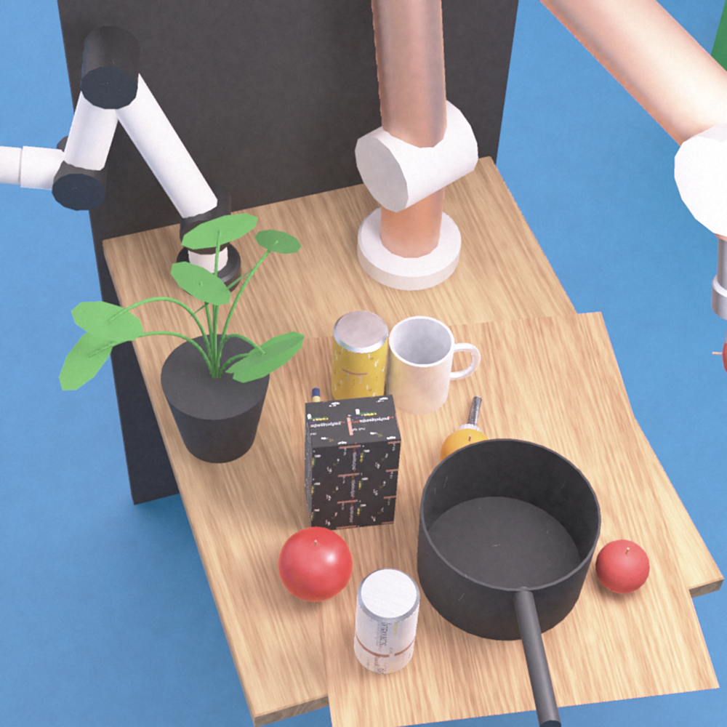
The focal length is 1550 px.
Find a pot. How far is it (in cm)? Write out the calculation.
Position in the image: (508, 542)
Edge pixels: (416, 559), (580, 593)
Apparent size = √((580 - 416)² + (593 - 559)²) = 167 px
Real size ≈ 18.4 cm
Distance = focal length × real size / apparent size = 1550 × 18.4 / 167 = 170.8 cm
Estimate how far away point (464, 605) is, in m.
1.695
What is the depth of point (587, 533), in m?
1.761
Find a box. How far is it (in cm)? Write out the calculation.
Position in the image: (351, 462)
Edge pixels: (304, 467), (399, 458)
Apparent size = √((399 - 304)² + (467 - 458)²) = 95 px
Real size ≈ 11.0 cm
Distance = focal length × real size / apparent size = 1550 × 11.0 / 95 = 179.5 cm
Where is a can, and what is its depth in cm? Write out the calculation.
Position in the image: (359, 355)
Edge pixels: (332, 354), (386, 356)
Apparent size = √((386 - 332)² + (356 - 354)²) = 54 px
Real size ≈ 6.5 cm
Distance = focal length × real size / apparent size = 1550 × 6.5 / 54 = 186.6 cm
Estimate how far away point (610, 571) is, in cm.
174.1
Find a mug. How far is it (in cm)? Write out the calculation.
Position in the image: (423, 349)
Edge pixels: (389, 343), (448, 386)
Apparent size = √((448 - 389)² + (386 - 343)²) = 73 px
Real size ≈ 8.9 cm
Distance = focal length × real size / apparent size = 1550 × 8.9 / 73 = 189.0 cm
